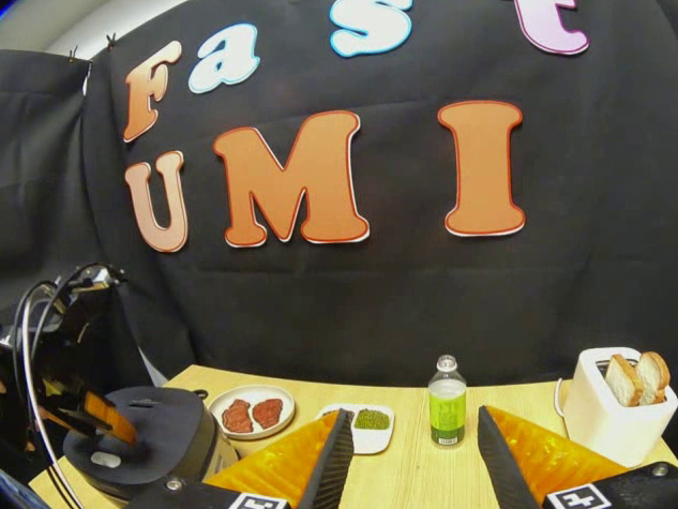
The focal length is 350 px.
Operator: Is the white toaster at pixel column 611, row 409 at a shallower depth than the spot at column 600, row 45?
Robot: Yes
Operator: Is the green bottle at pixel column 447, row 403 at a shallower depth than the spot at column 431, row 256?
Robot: Yes
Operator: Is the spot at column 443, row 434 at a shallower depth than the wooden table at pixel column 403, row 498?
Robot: No
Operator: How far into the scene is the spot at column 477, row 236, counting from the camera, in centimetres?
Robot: Somewhere near 64.5 centimetres.
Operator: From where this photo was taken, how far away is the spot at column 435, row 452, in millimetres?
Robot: 478 millimetres or so.
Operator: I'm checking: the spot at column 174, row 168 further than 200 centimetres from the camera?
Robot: No
